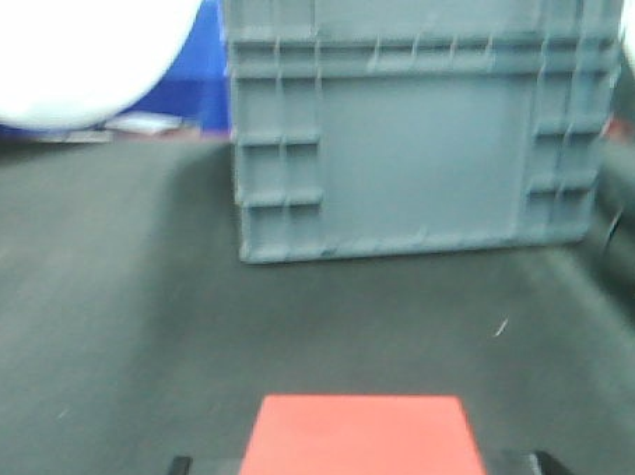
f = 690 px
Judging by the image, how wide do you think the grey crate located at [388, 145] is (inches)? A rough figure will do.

~9 in

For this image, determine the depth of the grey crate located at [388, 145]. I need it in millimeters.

~734 mm

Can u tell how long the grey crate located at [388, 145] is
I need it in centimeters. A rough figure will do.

~39 cm

